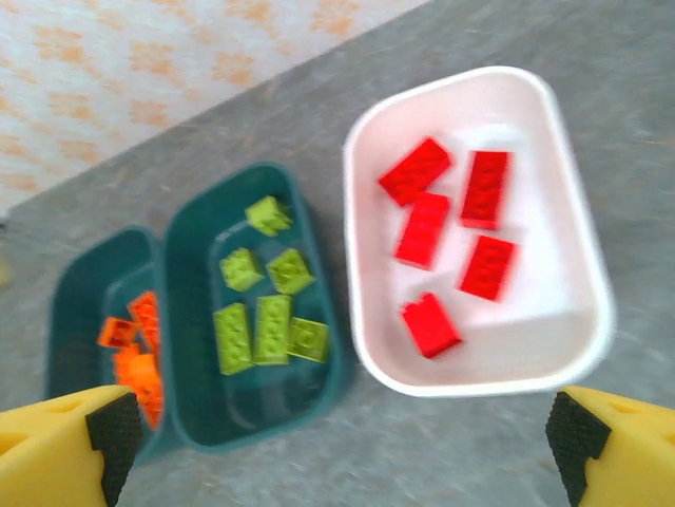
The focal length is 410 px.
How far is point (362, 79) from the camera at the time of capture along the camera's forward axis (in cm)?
46.6

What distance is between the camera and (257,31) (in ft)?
1.549

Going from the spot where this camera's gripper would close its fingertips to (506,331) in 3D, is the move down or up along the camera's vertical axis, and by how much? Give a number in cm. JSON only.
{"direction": "down", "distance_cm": 2.7}

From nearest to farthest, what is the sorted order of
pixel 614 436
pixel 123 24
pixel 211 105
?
pixel 614 436
pixel 123 24
pixel 211 105

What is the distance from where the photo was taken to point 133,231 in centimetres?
44.7

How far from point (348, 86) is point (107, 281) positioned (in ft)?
1.234

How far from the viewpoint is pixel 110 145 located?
607 mm

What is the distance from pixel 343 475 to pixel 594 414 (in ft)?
0.992

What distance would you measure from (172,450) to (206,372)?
0.079 m

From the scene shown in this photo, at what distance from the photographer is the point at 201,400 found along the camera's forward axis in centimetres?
37.3

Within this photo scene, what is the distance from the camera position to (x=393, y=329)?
0.347m

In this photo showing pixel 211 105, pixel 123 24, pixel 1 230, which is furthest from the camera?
pixel 1 230

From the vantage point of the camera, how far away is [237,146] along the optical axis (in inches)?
20.35

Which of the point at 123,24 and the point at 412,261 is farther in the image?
the point at 123,24

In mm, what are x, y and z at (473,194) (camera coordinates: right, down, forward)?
(109, -46, 341)

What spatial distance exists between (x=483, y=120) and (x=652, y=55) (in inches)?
5.68

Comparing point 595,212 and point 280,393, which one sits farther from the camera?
point 280,393

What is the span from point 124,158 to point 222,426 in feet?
1.445

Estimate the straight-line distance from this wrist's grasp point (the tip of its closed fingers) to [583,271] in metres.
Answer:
0.228

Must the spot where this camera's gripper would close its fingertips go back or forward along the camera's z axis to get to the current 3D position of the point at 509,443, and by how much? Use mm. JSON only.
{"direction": "forward", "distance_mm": 200}

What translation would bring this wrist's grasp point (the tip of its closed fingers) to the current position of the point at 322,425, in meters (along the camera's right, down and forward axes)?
(-0.017, 0.116, 0.261)

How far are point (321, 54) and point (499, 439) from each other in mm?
456

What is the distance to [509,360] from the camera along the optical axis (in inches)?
12.06

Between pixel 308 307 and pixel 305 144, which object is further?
pixel 305 144

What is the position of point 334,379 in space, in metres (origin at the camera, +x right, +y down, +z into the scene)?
(-0.005, 0.092, 0.294)

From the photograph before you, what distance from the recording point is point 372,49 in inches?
18.66

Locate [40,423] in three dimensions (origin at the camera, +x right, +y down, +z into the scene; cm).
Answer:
(-5.3, 3.0, 7.1)
